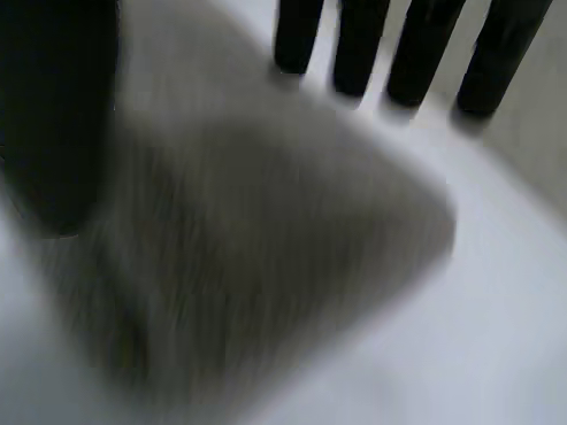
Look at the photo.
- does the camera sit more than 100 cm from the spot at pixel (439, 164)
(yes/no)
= no
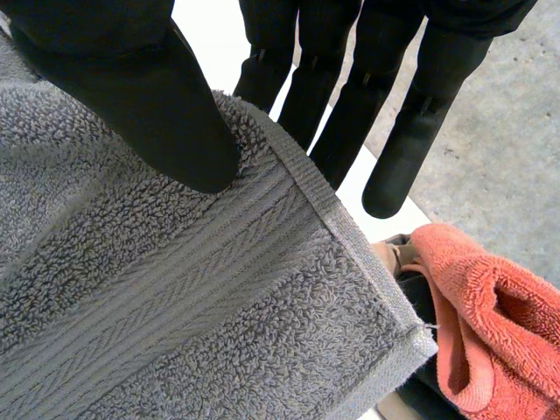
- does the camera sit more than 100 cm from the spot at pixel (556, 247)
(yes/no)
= no
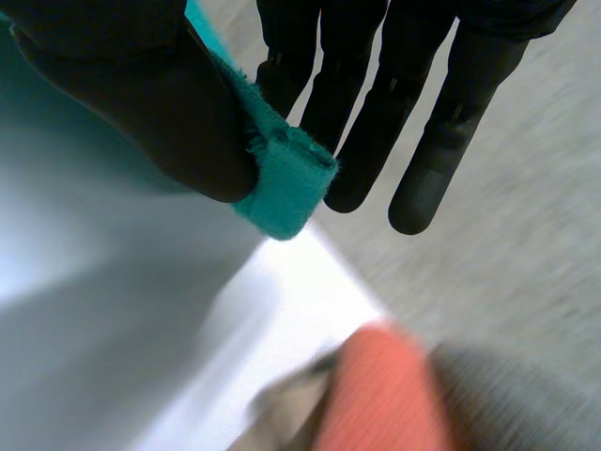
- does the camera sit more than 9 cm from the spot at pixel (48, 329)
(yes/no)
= yes
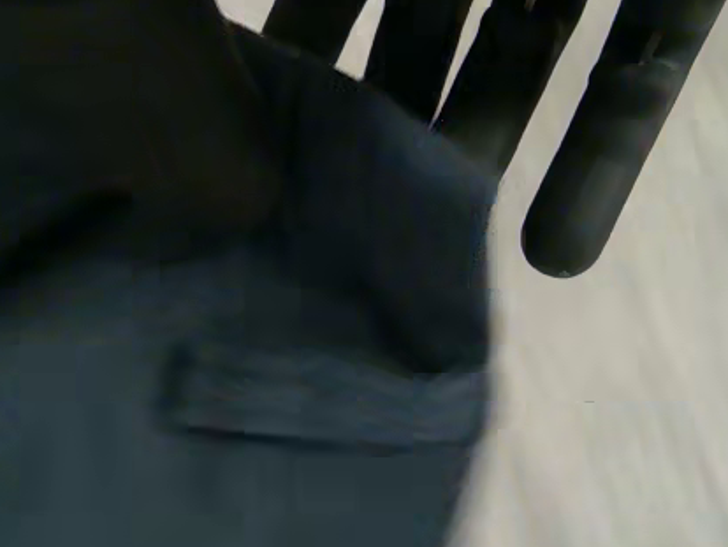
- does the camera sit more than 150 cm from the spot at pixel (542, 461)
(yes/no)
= no
